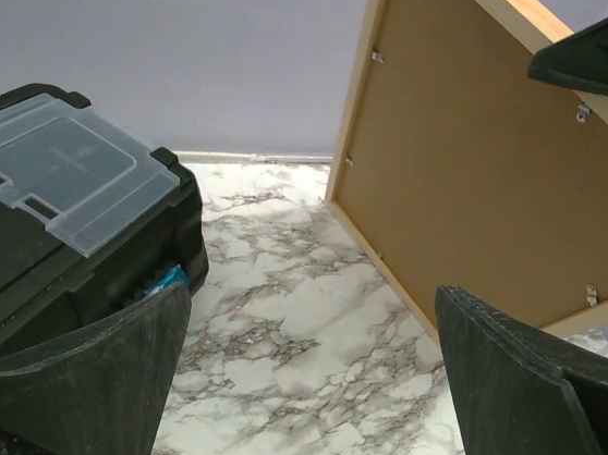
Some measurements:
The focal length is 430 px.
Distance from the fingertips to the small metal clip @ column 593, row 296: two hundred sixty-eight millimetres.
